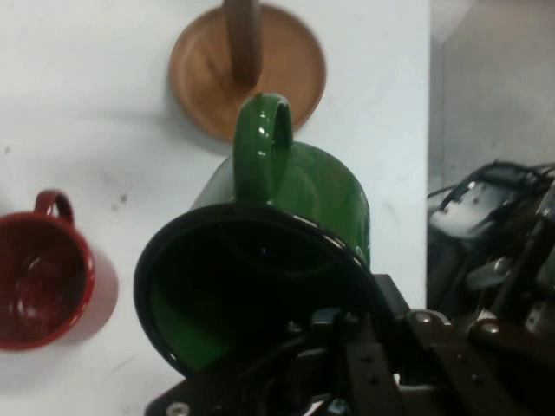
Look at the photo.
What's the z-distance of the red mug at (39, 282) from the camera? Approximately 45.8 cm
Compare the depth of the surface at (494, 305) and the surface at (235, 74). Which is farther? The surface at (494, 305)
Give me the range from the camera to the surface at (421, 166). Approximately 50.2 cm
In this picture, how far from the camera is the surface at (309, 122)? Approximately 51.3 cm
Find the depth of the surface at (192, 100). Approximately 50.5 cm
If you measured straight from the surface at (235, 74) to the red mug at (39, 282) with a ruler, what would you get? Approximately 25.7 cm
